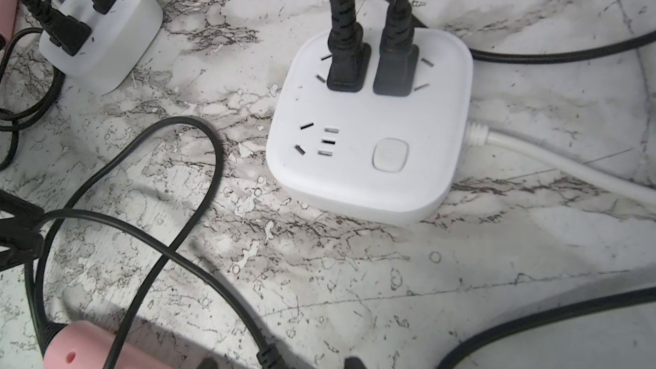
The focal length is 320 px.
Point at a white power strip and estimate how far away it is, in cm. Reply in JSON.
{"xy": [365, 152], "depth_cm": 16.2}
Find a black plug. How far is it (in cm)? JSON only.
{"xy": [393, 82], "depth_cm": 16.0}
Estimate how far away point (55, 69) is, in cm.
31.9
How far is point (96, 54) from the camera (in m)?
0.26
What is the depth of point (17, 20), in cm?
38.8
